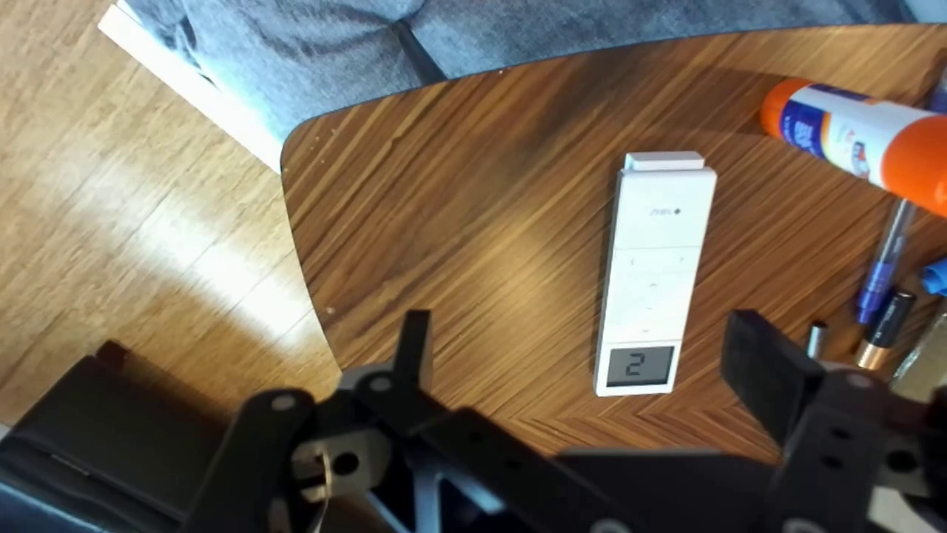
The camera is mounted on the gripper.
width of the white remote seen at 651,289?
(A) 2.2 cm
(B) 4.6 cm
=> B
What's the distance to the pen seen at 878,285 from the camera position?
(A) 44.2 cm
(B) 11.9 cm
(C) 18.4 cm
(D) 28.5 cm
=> D
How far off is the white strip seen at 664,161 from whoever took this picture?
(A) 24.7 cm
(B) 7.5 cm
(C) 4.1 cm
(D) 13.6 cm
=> A
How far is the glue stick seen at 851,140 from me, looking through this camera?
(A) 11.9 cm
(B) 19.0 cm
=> B
